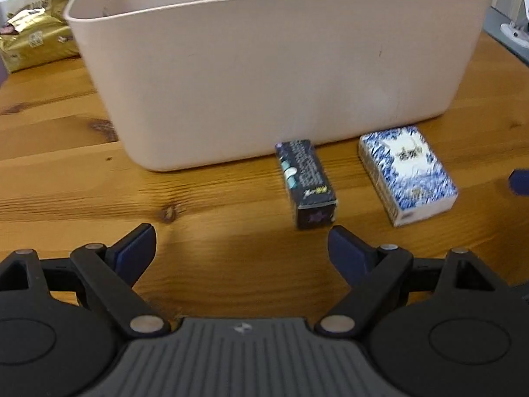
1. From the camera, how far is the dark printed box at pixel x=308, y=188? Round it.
0.18 m
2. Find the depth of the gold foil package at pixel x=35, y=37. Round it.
0.34 m
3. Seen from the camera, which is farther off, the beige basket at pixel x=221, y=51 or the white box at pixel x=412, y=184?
The white box
